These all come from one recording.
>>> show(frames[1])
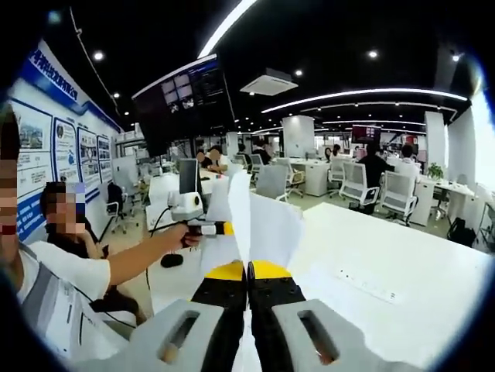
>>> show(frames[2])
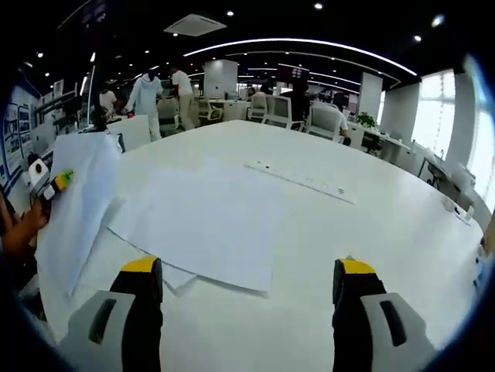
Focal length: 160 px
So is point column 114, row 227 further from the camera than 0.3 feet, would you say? yes
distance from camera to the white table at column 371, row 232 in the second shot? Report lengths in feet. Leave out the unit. 0.8
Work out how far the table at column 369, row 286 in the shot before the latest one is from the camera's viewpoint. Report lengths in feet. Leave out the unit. 1.2
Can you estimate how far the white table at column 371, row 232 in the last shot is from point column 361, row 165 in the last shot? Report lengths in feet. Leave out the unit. 1.3
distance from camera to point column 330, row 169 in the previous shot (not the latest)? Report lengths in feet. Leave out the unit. 11.6
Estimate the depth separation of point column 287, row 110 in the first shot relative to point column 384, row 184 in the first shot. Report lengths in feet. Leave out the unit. 11.6
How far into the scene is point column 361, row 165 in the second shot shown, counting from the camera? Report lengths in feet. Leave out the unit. 1.7
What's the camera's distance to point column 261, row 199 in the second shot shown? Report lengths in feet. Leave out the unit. 1.0
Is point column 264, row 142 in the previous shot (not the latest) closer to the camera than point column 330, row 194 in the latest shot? no
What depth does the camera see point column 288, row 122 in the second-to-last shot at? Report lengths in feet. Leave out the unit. 17.5
